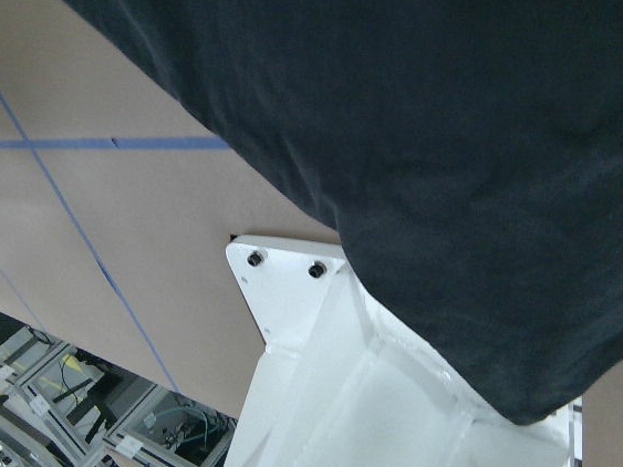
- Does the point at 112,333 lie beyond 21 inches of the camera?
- yes
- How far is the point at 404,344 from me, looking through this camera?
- 15.2 inches
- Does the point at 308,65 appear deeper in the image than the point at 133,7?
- no
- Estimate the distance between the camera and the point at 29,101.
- 19.4 inches
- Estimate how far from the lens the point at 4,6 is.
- 16.6 inches
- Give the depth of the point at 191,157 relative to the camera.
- 15.8 inches
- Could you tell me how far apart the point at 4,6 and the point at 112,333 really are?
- 18.7 inches
